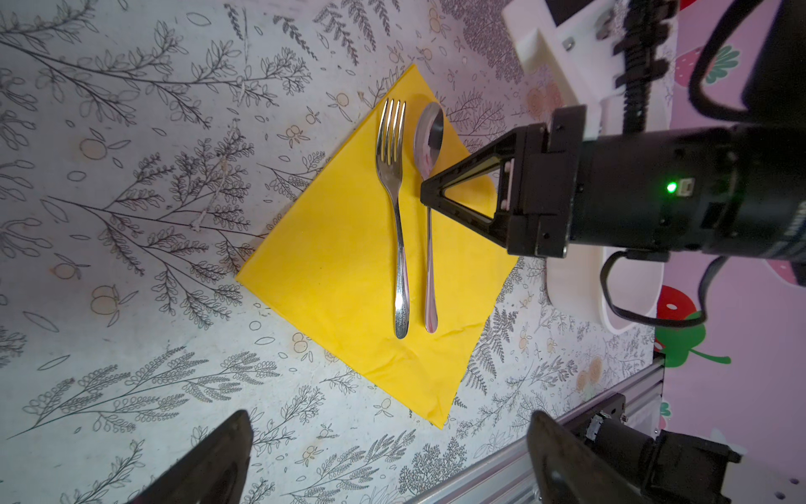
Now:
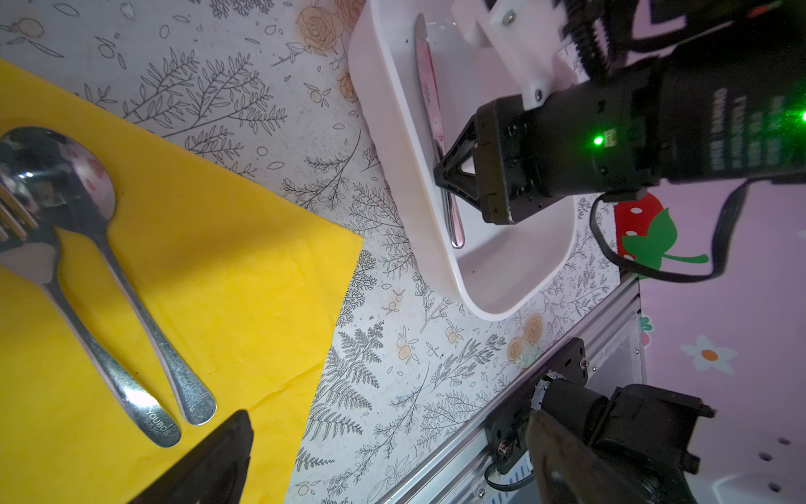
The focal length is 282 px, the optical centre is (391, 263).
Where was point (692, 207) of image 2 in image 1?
[722, 314]
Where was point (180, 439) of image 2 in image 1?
[405, 336]
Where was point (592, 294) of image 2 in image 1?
[634, 362]
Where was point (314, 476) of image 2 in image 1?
[453, 413]
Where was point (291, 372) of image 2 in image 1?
[468, 321]
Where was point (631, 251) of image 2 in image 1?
[661, 340]
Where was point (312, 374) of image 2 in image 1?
[477, 328]
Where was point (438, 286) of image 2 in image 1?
[562, 298]
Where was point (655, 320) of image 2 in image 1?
[673, 407]
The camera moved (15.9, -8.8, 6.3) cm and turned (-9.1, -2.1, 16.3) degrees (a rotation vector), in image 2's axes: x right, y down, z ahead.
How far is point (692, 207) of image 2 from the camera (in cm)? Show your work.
Same point in image 1: (722, 314)
Lens distortion: small
With the camera's turn undone = (722, 314) rotated by (9.1, 2.1, -16.3) degrees = (746, 169)
Parallax in x = 746 - 692 = 54 px
Pixels from centre = 746 - 391 = 355 px
Depth = (focal length * move right - pixels from centre * move ahead) / parallax = (282 * 15.9 - 355 * 6.3) / 54 = (4483.8 - 2236.5) / 54 = 2247.3 / 54 = 41.6 cm
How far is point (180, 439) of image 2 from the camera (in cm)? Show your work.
Same point in image 1: (405, 336)
Lens distortion: small, but non-square pixels can throw off triangulation
Estimated depth: about 17.2 cm
